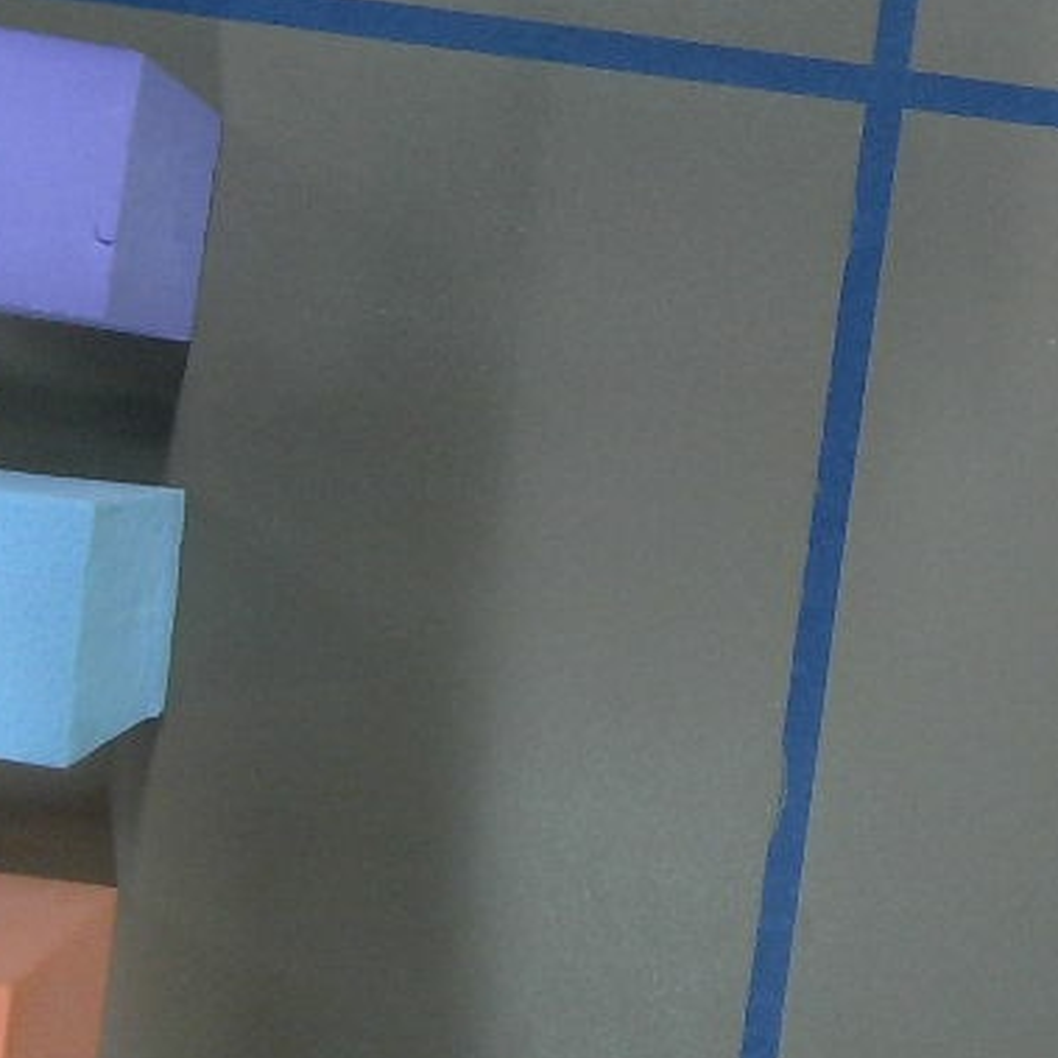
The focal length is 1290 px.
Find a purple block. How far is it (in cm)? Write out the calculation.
Location: (32, 171)
Opposite edges: (8, 312), (53, 37)
Apparent span = √((53 - 8)² + (312 - 37)²) = 279 px
Physical span ≈ 6.1 cm
Depth = focal length × physical span / apparent span = 1290 × 6.1 / 279 = 28.2 cm
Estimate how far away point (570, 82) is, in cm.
34.4
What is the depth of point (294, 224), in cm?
34.3
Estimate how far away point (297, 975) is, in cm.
35.0
